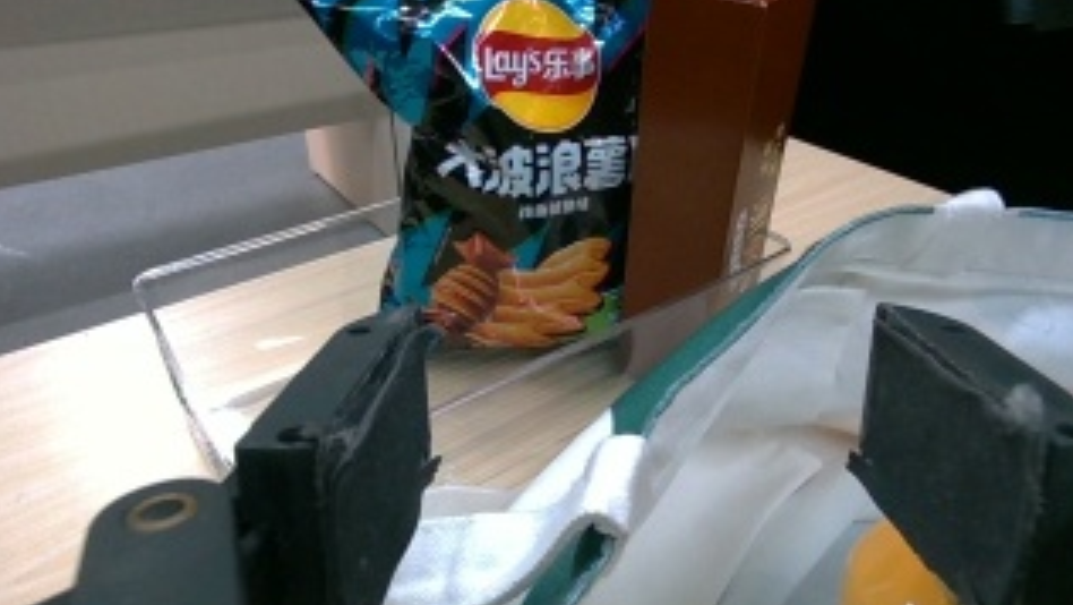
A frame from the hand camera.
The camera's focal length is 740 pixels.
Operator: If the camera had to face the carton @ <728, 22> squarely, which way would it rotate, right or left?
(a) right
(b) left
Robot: (a)
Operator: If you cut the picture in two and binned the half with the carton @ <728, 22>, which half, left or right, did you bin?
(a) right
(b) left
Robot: (a)
